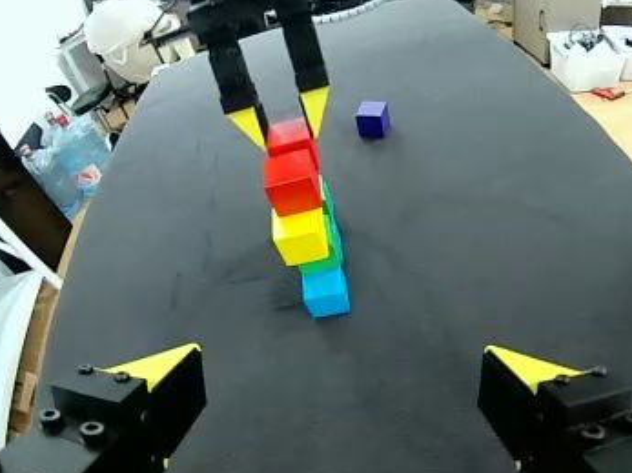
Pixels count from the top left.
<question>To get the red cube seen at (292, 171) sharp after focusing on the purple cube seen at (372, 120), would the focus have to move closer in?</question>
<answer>yes</answer>
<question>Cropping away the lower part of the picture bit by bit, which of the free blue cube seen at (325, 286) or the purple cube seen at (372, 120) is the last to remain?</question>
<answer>the purple cube</answer>
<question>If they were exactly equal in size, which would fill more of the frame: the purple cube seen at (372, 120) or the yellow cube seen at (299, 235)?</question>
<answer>the yellow cube</answer>
